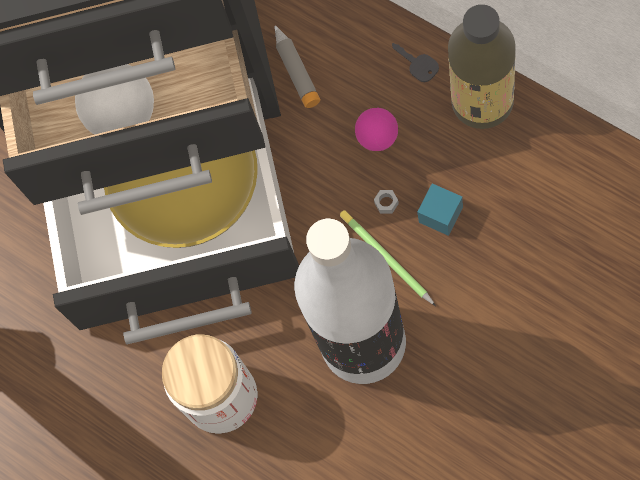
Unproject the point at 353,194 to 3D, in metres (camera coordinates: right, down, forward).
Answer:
(0.031, -0.042, 1.363)

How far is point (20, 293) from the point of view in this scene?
137.0cm

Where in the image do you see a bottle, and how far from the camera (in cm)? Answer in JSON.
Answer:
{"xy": [482, 68], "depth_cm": 125.2}

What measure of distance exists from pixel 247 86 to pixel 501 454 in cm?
38.4

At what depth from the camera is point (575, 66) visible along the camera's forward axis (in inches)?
81.07

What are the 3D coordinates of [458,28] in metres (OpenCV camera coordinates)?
(0.118, -0.180, 1.263)

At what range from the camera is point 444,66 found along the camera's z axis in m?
1.392

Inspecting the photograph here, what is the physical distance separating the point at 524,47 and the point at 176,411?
961 mm

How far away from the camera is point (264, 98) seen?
1.351 meters

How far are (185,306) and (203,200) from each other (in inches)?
3.89

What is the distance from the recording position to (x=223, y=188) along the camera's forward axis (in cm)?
136.1

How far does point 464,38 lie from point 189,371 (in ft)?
1.180

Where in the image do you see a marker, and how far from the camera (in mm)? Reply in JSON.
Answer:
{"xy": [296, 69], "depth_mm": 1390}

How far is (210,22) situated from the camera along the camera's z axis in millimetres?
1169

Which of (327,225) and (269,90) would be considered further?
(269,90)

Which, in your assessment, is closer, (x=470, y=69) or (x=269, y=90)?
(x=470, y=69)

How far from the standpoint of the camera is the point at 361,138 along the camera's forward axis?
4.423 feet

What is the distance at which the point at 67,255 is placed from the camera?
1318 millimetres

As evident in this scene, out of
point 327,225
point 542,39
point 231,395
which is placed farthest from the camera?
point 542,39
